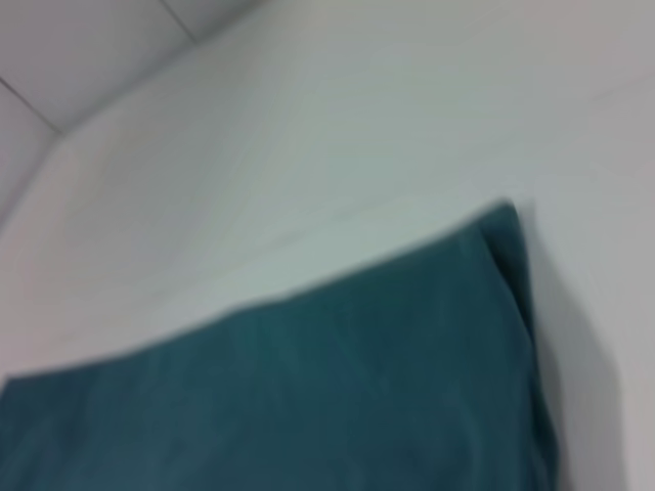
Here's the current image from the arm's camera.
Operator: What is the distance between the camera and the spot at (160,278) in cm? Round it.
Robot: roughly 58 cm
Operator: Is the distance from the camera to the spot at (48,211) smaller than the distance from the camera to the spot at (623,228)?
Robot: no
Operator: Quick one: depth of the spot at (251,406) in cm? Round it.
Robot: roughly 39 cm
Operator: If you stretched a string from the spot at (160,278) straight to the spot at (100,149), how long would it be in cm? Round it.
Robot: roughly 49 cm
Operator: Is it the spot at (145,157) or the spot at (439,172) that's closer to the camera?
Robot: the spot at (439,172)
Operator: Could you tell me how far apart the spot at (439,172) and the spot at (145,157) really are in cm? Round it.
Robot: roughly 53 cm
Operator: distance the spot at (623,228) and the spot at (48,211)
[cm] Round it.
Robot: roughly 86 cm
Operator: From this vantage point, how far off is the spot at (100,149) in cm? Round it.
Robot: roughly 99 cm
